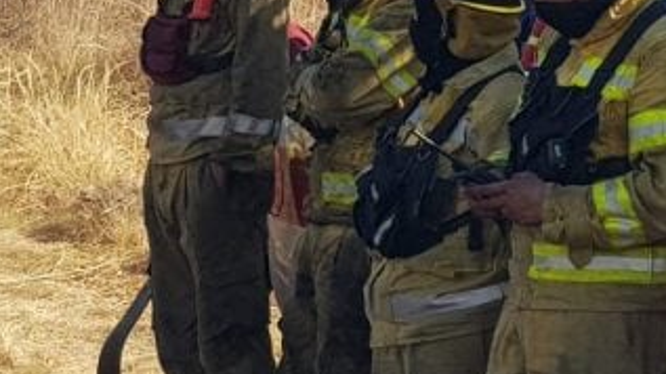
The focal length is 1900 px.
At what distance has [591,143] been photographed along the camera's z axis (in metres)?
4.22

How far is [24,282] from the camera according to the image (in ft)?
31.7

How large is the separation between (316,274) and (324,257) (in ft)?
0.19

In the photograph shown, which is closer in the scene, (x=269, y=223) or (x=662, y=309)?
(x=662, y=309)

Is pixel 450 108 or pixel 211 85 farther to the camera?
pixel 211 85

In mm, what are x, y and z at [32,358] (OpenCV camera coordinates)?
(-1295, 738, 8201)

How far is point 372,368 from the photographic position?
484 cm

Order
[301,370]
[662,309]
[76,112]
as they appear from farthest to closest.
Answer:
[76,112]
[301,370]
[662,309]

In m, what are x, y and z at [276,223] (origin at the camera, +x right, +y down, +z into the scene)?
(-0.17, 0.11, 5.61)

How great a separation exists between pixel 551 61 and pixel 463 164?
0.32 metres

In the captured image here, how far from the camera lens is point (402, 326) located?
15.4 feet

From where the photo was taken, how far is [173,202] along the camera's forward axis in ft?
19.3

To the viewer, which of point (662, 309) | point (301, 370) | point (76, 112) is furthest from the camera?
point (76, 112)

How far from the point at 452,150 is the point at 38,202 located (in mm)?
6969

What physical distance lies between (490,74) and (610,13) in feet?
1.62

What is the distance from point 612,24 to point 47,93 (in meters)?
9.11

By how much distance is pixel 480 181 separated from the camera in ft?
14.3

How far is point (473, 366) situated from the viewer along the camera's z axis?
184 inches

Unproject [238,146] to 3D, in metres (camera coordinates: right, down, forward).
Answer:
(-0.29, -0.12, 5.76)

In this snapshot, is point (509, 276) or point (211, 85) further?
point (211, 85)

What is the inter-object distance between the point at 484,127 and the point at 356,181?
1.84 ft

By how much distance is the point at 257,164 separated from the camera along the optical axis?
5.79 meters

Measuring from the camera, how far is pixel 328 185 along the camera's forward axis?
16.7ft
